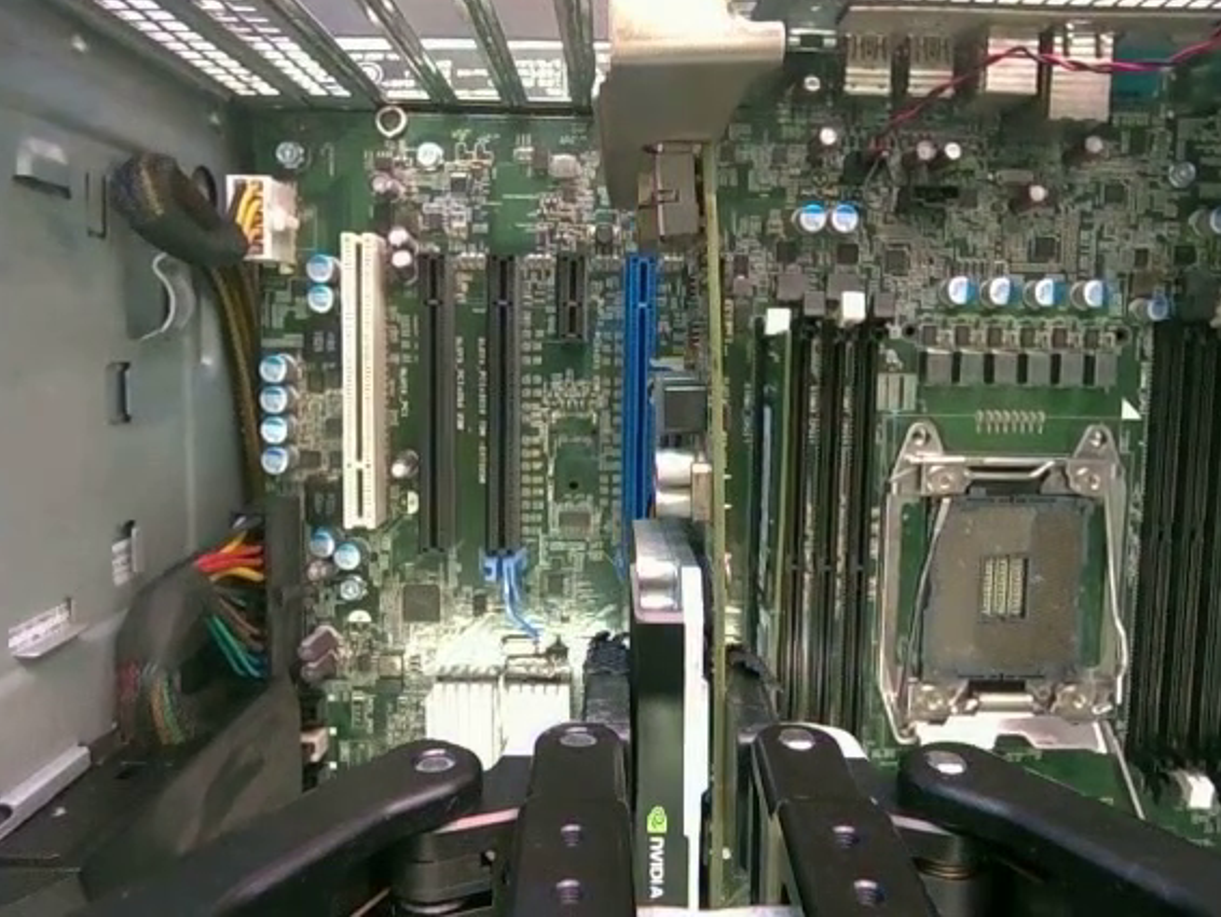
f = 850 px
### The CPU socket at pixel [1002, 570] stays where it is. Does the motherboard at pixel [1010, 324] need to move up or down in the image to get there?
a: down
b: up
a

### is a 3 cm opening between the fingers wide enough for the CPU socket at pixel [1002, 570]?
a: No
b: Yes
a

